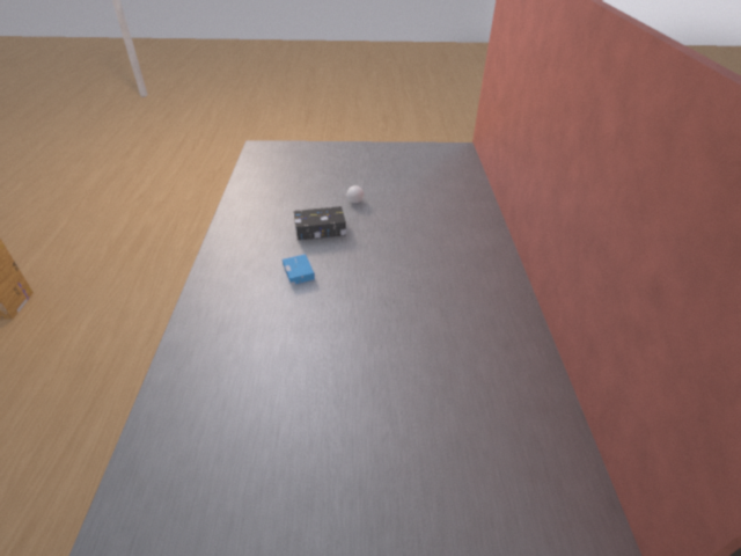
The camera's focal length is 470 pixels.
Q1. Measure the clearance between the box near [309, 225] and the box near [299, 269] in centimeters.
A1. 9.0 cm

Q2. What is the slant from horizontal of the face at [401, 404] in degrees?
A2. 0 deg

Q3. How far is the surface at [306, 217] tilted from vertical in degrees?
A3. 90 deg

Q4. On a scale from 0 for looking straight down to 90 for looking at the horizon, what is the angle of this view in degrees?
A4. 49 deg

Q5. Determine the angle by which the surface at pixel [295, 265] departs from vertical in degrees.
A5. 90 deg

